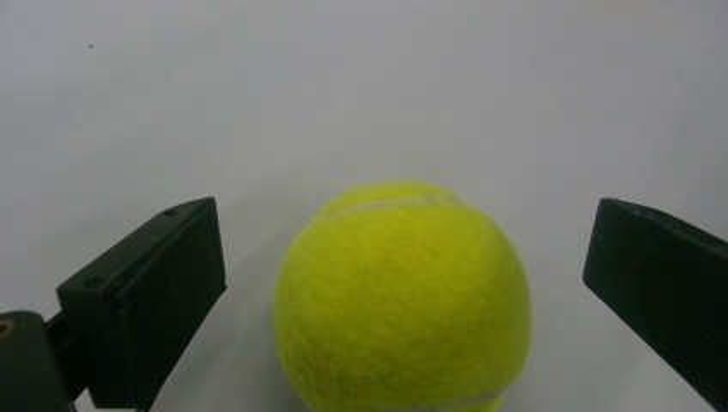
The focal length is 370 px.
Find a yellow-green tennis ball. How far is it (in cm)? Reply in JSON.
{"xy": [402, 313], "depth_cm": 6.9}
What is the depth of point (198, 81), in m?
0.147
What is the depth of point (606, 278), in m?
0.086
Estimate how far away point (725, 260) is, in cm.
6.3
